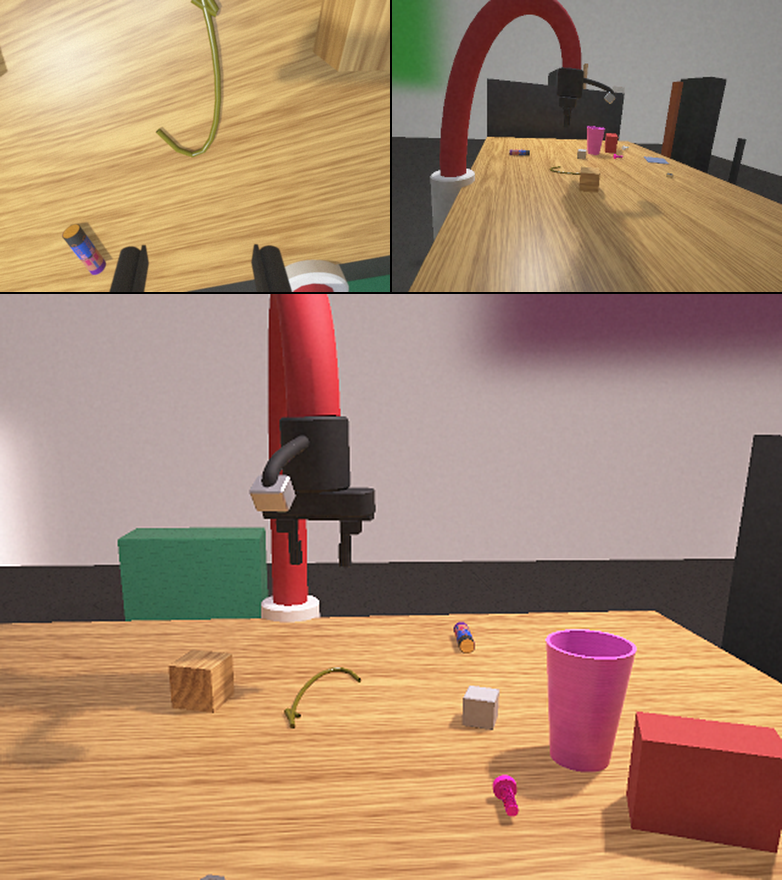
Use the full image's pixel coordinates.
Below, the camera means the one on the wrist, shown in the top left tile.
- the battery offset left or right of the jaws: 130 mm left
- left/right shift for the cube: 88 mm right
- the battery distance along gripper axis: 127 mm
